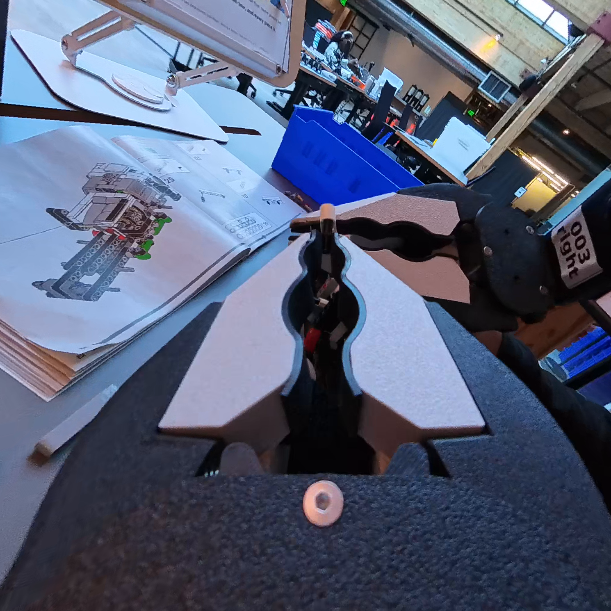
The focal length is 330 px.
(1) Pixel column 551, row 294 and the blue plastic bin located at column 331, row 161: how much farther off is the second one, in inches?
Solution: 11.7
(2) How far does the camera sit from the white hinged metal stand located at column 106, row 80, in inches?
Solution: 15.9
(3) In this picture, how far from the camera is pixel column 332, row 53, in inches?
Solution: 150.4
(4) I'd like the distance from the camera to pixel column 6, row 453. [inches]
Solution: 6.1
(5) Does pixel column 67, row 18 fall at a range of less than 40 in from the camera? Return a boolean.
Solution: false
